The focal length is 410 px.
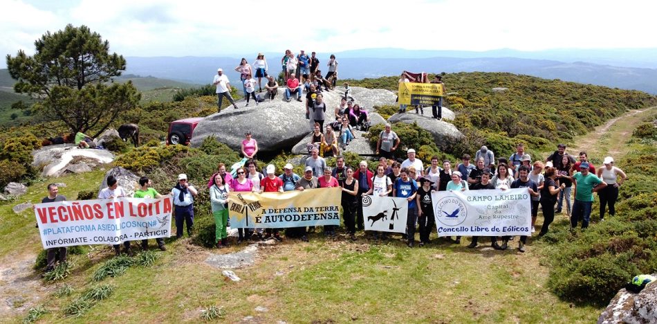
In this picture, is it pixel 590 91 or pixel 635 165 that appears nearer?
pixel 635 165

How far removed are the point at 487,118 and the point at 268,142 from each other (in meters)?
16.2

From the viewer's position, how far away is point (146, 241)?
10750mm

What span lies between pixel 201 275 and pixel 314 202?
3450 mm

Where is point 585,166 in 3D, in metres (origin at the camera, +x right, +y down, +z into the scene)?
(6.32, 0.11, 10.16)

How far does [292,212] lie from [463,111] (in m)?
21.4

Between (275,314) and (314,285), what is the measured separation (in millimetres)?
1255

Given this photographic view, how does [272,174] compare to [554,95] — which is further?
[554,95]

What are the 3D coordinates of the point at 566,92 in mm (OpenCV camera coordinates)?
(29131, -8523, 50625)

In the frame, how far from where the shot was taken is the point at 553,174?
1016 centimetres

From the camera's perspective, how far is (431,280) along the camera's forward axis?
8.73 metres

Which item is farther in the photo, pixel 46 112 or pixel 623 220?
pixel 46 112

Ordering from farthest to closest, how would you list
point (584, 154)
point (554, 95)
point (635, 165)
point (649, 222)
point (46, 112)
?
1. point (554, 95)
2. point (46, 112)
3. point (635, 165)
4. point (584, 154)
5. point (649, 222)

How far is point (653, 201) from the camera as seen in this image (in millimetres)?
11180

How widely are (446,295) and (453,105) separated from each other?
25.4m

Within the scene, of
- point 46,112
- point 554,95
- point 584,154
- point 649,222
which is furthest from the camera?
point 554,95

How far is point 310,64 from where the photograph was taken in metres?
23.7

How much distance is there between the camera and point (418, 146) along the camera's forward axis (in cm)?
1823

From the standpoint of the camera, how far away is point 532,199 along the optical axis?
1034cm

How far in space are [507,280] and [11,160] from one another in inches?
871

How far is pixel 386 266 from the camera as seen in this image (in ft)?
31.2

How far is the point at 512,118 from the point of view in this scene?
29359 mm

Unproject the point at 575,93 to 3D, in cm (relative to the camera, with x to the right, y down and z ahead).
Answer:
(2977, -822, 4984)
